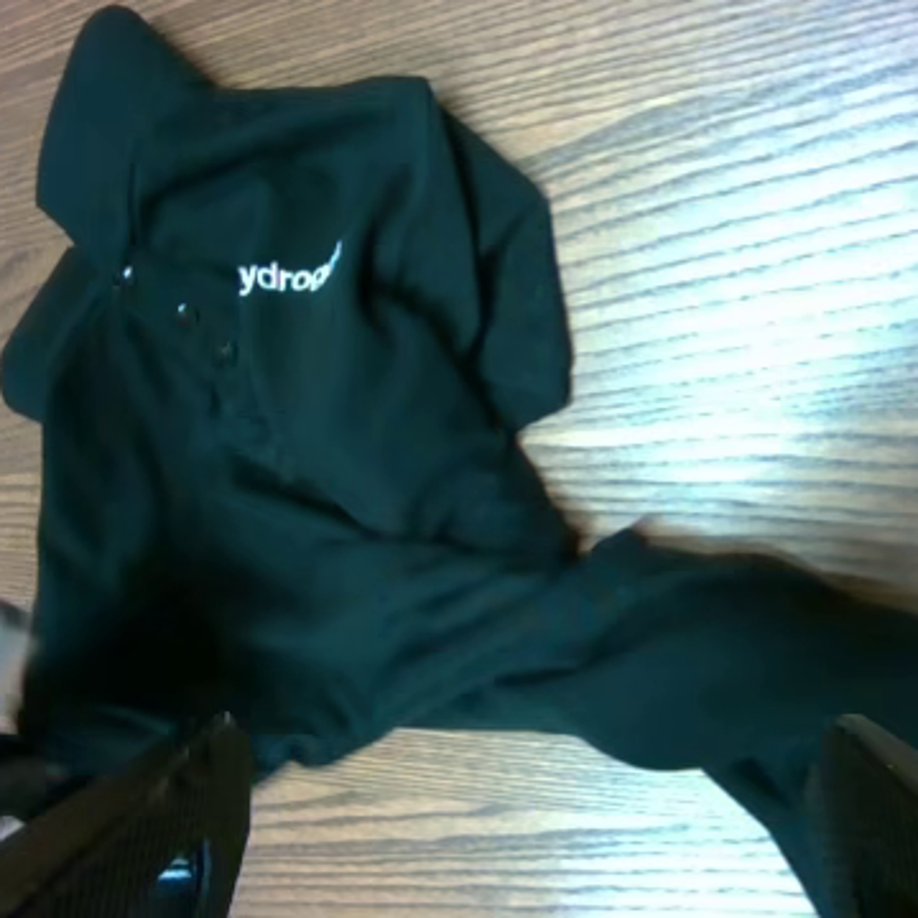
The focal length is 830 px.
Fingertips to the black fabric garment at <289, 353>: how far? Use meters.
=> around 0.274 meters
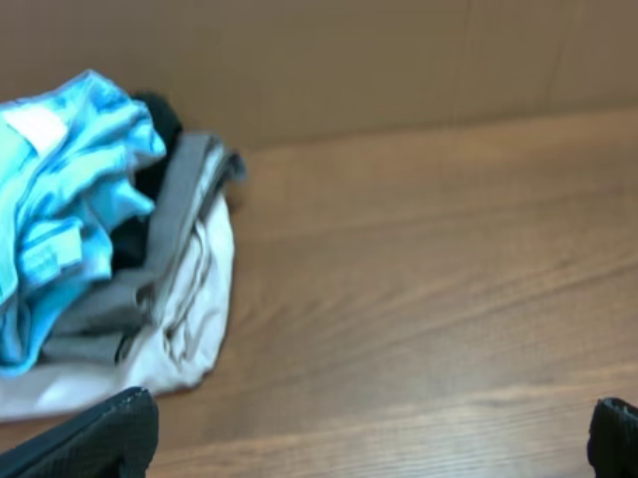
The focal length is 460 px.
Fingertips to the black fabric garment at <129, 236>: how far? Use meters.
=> around 0.318 meters
